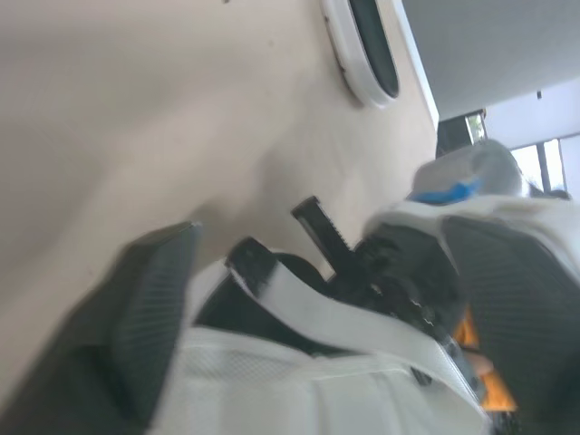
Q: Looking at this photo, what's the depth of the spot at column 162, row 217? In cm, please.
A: 14.1
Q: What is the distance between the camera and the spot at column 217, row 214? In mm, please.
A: 172
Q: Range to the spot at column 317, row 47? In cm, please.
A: 30.7
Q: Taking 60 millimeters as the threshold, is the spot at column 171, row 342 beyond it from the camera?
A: yes
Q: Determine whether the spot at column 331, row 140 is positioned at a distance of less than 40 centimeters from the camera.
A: yes
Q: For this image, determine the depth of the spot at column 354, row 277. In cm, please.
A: 17.4
